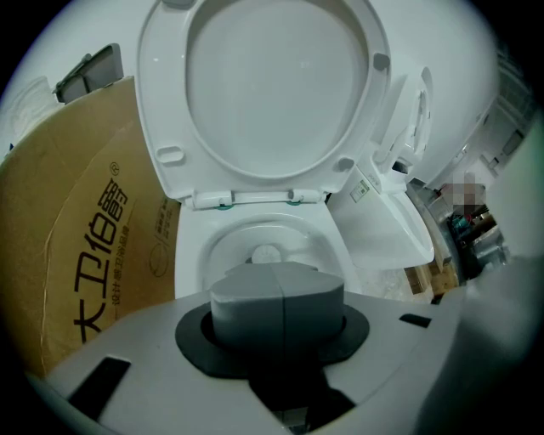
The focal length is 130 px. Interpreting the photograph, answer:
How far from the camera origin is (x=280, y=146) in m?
0.19

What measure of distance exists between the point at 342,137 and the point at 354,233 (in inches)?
22.63

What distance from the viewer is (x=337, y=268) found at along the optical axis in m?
0.26

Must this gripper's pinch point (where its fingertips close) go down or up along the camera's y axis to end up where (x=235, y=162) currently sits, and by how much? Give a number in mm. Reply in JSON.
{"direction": "up", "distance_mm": 141}

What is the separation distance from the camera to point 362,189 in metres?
0.50

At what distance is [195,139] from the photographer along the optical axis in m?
0.14

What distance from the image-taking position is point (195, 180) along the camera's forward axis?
0.605ft

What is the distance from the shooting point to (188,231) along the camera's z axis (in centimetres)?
21.7

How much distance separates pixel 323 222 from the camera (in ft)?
0.99

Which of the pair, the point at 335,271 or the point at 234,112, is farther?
the point at 335,271

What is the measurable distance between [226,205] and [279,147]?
142 millimetres

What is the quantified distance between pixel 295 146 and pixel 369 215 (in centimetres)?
51.3

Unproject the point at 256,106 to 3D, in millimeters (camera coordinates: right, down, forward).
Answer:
(-22, -146, 135)

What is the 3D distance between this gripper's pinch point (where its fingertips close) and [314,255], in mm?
232

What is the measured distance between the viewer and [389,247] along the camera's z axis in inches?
17.63

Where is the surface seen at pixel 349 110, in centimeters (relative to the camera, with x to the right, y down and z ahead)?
(12.2, -17.4, 15.0)

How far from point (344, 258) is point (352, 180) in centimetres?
46.0

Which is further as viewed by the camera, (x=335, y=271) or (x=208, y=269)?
(x=335, y=271)

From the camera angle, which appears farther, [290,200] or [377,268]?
[377,268]

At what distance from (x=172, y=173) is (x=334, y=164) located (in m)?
0.28

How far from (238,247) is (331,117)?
1.128 feet

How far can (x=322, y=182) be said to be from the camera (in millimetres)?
261

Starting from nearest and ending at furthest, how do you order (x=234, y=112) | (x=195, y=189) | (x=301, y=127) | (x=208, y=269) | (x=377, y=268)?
(x=234, y=112)
(x=301, y=127)
(x=195, y=189)
(x=208, y=269)
(x=377, y=268)

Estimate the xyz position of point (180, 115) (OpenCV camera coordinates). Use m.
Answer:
(-0.107, -0.120, 0.106)

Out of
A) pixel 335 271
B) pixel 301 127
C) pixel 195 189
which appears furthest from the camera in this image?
pixel 335 271

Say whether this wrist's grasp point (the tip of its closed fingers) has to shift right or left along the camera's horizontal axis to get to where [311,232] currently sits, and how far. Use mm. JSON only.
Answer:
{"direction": "right", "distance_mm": 87}

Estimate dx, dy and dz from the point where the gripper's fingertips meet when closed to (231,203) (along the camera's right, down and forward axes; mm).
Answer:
(-88, -83, 129)
